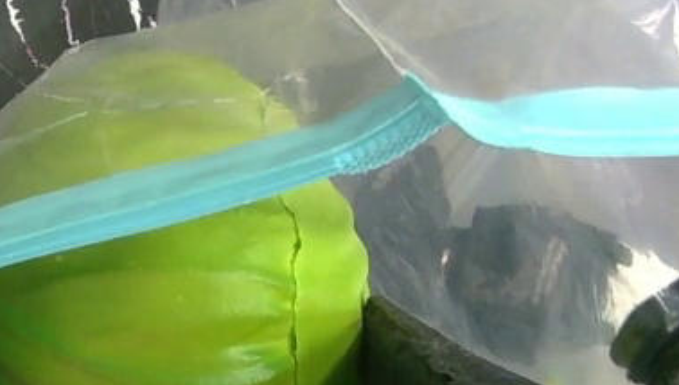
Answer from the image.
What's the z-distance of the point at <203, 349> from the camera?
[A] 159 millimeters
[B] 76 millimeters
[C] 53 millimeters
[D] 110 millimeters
D
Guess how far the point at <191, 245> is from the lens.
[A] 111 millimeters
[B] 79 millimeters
A
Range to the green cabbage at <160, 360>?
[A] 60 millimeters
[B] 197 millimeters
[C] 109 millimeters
C
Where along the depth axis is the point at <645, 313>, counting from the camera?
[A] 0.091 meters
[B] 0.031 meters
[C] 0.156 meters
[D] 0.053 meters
C
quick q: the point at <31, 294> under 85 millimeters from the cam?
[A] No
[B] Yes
A
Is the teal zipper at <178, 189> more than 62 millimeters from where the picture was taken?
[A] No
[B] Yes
B
